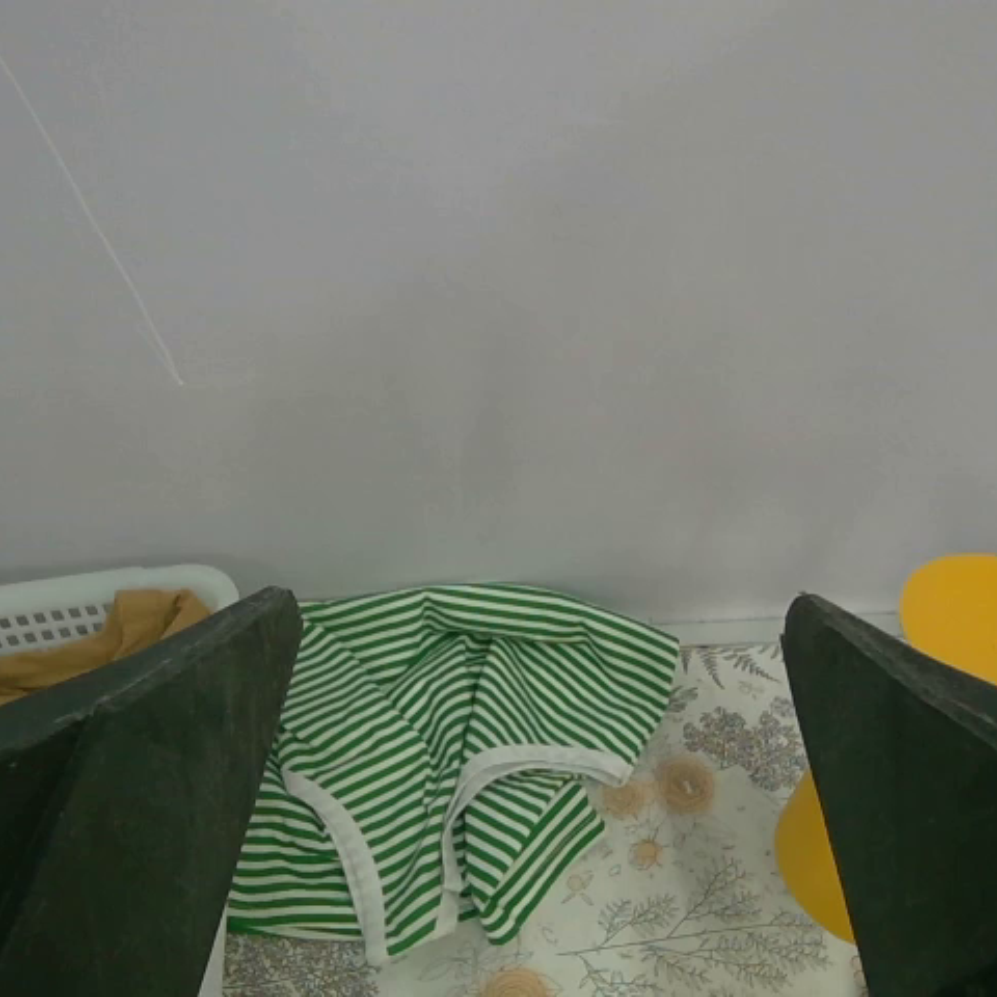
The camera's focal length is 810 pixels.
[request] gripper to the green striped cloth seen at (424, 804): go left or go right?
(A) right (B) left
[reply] (B)
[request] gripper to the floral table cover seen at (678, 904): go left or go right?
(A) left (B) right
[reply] (B)
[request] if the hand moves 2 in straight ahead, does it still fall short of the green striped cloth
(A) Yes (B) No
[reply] (A)
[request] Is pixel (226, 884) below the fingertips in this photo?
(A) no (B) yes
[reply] (B)
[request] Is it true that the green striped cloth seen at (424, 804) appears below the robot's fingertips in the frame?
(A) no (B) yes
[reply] (B)
